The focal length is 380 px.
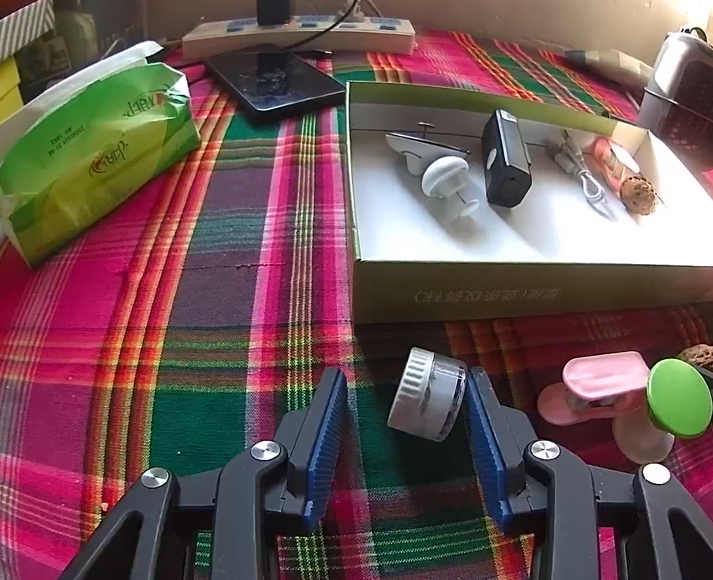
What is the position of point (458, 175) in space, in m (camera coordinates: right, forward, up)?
(0.049, 0.176, 0.056)

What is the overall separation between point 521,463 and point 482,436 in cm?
1.8

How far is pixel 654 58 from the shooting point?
441 mm

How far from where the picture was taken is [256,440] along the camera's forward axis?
11.9cm

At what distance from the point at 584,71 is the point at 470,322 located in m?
0.507

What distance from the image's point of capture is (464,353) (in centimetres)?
13.9

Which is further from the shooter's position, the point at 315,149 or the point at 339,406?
the point at 315,149

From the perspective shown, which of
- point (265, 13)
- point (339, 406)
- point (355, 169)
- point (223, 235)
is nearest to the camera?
point (339, 406)

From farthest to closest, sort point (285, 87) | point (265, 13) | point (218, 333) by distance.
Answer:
point (265, 13)
point (285, 87)
point (218, 333)

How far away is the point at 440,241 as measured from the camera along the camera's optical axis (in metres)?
0.173

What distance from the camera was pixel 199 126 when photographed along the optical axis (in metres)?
0.235

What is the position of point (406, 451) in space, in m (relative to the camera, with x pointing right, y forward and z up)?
(0.016, 0.119, -0.054)

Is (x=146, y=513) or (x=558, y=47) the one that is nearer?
(x=146, y=513)

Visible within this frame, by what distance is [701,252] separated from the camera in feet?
0.588

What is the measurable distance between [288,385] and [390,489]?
0.165ft

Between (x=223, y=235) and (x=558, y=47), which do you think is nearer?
(x=223, y=235)

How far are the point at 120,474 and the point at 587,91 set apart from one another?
54.3 centimetres

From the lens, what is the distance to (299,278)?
0.160 m

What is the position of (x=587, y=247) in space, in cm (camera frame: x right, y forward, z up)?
(12.6, 17.9, 2.3)

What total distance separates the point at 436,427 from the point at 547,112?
223 mm

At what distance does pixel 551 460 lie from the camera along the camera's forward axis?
0.070 meters

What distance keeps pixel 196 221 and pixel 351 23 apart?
1.006 ft

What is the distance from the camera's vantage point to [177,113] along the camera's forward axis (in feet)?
0.598
